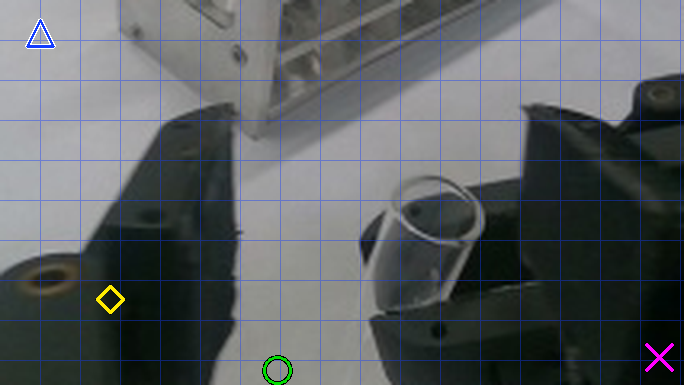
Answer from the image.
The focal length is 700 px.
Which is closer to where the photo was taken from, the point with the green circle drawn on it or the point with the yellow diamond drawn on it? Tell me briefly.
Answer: Should be the point with the yellow diamond drawn on it.
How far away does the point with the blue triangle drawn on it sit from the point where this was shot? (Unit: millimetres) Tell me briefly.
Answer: 324 millimetres or so.
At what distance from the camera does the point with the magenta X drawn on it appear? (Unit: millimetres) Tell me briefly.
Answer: Estimated at 77 millimetres.
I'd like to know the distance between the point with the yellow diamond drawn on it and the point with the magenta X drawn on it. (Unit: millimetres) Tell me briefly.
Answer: They're about 59 millimetres apart.
